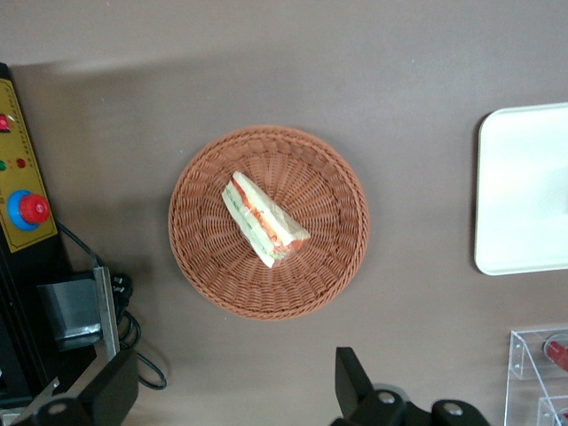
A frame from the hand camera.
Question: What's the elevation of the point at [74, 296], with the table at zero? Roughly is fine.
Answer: Its height is 0.07 m.

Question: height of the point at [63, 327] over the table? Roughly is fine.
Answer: Its height is 0.07 m.

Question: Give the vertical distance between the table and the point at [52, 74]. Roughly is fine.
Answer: It's 0.00 m up.

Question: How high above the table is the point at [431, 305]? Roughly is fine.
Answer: It's 0.00 m up.

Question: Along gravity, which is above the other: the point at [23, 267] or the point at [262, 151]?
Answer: It's the point at [23, 267].

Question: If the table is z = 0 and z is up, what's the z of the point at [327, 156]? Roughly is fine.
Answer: Its height is 0.06 m.

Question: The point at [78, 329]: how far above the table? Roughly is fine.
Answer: Its height is 0.07 m.

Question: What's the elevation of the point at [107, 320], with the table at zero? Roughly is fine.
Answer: It's 0.08 m up.

